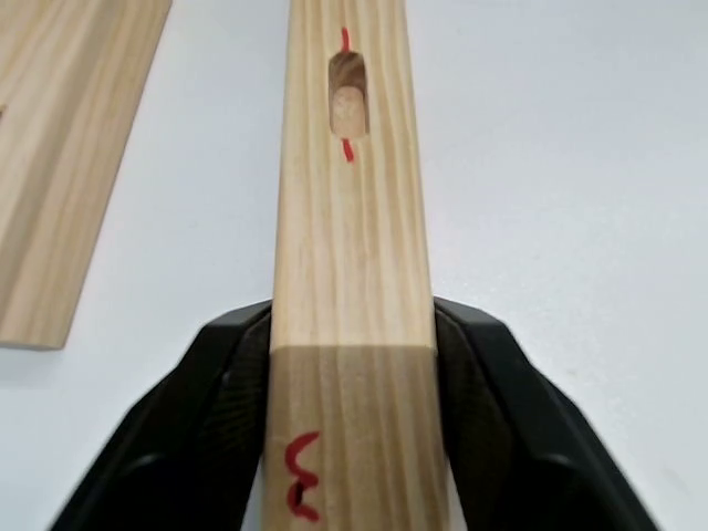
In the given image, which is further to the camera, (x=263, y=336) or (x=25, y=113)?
(x=25, y=113)

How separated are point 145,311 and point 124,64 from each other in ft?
0.328

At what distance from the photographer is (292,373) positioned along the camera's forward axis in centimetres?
7.7

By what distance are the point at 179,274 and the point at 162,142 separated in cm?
5.7

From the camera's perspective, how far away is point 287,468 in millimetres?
71

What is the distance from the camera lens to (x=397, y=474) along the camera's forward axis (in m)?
0.071

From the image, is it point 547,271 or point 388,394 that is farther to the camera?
point 547,271

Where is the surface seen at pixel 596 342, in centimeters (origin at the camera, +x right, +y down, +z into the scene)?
(6.7, 1.6, 9.2)

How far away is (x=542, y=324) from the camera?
95 mm

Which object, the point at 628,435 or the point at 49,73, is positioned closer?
the point at 628,435

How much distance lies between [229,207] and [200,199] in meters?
0.012

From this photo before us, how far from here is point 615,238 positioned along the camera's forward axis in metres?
0.100

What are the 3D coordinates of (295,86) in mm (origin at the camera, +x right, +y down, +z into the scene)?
(-18, -62, 105)

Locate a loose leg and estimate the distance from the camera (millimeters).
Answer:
(351, 222), 90 millimeters

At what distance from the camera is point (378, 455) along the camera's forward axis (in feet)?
0.235

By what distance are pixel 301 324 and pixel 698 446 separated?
104 millimetres

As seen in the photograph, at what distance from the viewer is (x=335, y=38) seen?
0.112m

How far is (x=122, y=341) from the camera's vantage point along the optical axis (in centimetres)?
10.6
